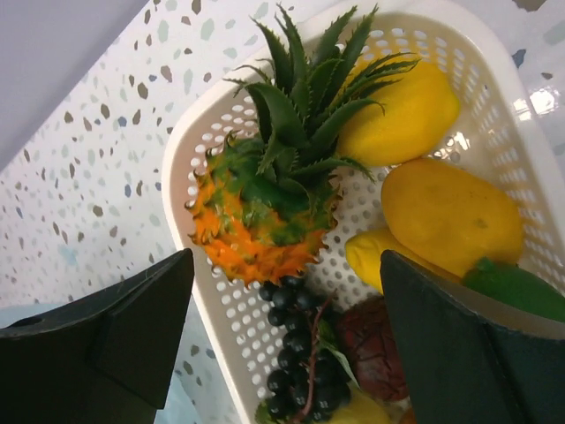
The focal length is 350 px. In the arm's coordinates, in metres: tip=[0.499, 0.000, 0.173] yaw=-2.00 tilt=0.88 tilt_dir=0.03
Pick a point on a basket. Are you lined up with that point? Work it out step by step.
Basket: pixel (495, 140)
Going straight down, the gripper lands at: (374, 221)
Offset right in the image ≈ 0.080 m
Offset up in the image ≈ 0.056 m
Image right, in the arm's axes = (cos(yaw), sin(yaw)) = (cos(-2.00), sin(-2.00)) = (-0.416, -0.909)
Image up, in the arm's axes = (-sin(yaw), cos(yaw)) = (0.909, -0.416)
Move = offset right · image right + offset up · image up = 0.080 · (-0.416, -0.909) + 0.056 · (0.909, -0.416) = (0.018, -0.096) m
New position = tip + move = (0.499, 0.000) + (0.018, -0.096) = (0.517, -0.096) m
Distance to move = √(0.018² + (-0.096)²) = 0.098 m
Lined up (within 0.02 m)? 0.098 ≥ 0.02, so no
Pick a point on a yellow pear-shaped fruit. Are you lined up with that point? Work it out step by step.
Yellow pear-shaped fruit: pixel (364, 247)
Going straight down, the gripper lands at: (374, 221)
Offset right in the image ≈ 0.004 m
Offset up in the image ≈ -0.014 m
Image right, in the arm's axes = (cos(yaw), sin(yaw)) = (cos(-2.00), sin(-2.00)) = (-0.416, -0.909)
Image up, in the arm's axes = (-sin(yaw), cos(yaw)) = (0.909, -0.416)
Move = offset right · image right + offset up · image up = 0.004 · (-0.416, -0.909) + (-0.014) · (0.909, -0.416) = (-0.014, 0.002) m
New position = tip + move = (0.499, 0.000) + (-0.014, 0.002) = (0.485, 0.002) m
Distance to move = √((-0.014)² + 0.002²) = 0.014 m
Lined up (within 0.02 m)? 0.014 < 0.02, so yes
